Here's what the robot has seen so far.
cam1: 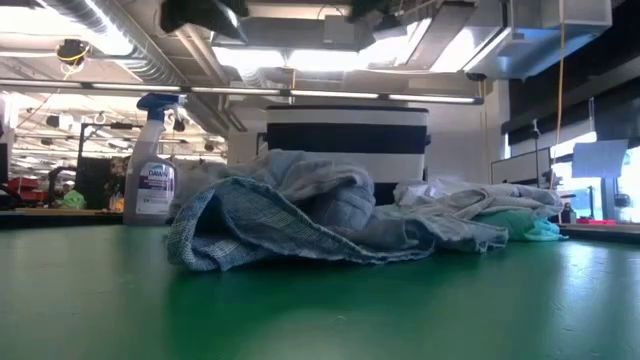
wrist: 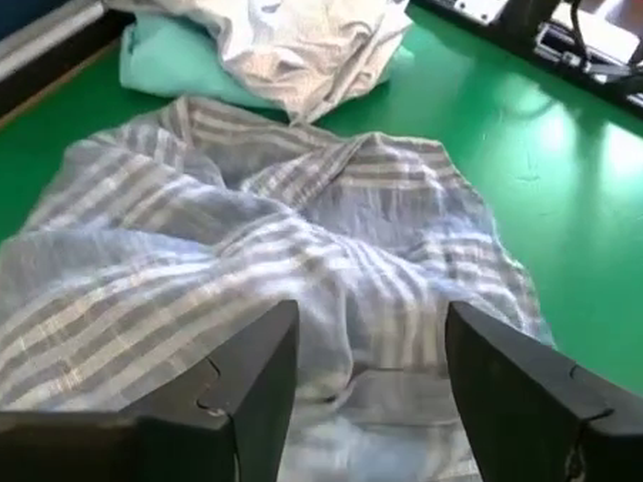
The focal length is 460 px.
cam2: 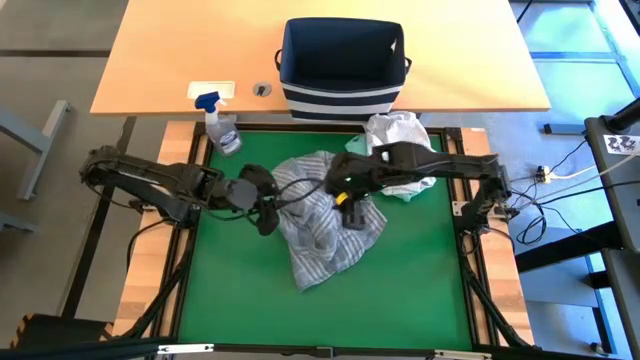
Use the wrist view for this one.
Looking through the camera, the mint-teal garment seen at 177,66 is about 43.0 centimetres away.
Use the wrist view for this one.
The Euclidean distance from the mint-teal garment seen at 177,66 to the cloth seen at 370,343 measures 31.4 centimetres.
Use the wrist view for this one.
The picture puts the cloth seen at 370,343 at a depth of 28.9 centimetres.
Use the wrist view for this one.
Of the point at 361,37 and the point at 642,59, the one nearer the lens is the point at 361,37.
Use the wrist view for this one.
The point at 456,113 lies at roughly 51.8 centimetres from the camera.
